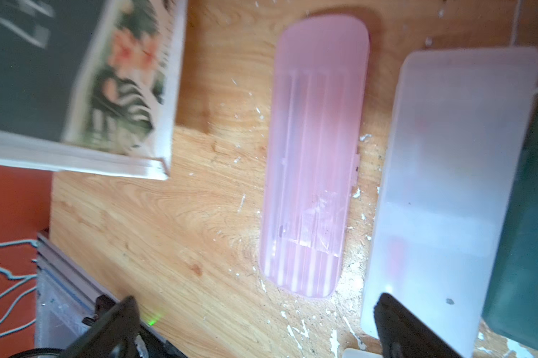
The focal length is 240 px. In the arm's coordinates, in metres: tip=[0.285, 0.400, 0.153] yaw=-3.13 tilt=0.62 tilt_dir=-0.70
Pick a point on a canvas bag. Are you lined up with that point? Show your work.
Canvas bag: pixel (44, 54)
Going straight down, the gripper lands at: (331, 223)
Gap right in the picture ≈ -0.149 m
Gap up in the picture ≈ 0.113 m
Picture right, in the arm's axes = (cos(yaw), sin(yaw)) = (cos(-3.13), sin(-3.13)) = (-1.000, -0.012)
Picture up, in the arm's axes = (-sin(yaw), cos(yaw)) = (0.012, -1.000)
Move = gap right × picture right + gap up × picture up = -0.149 × (-1.000, -0.012) + 0.113 × (0.012, -1.000) = (0.150, -0.111) m
Goal = tip + move = (0.285, 0.400) + (0.150, -0.111) = (0.435, 0.289) m
Distance to move = √(0.150² + (-0.111)²) = 0.187 m
Lined up (within 0.02 m)? 0.187 ≥ 0.02, so no
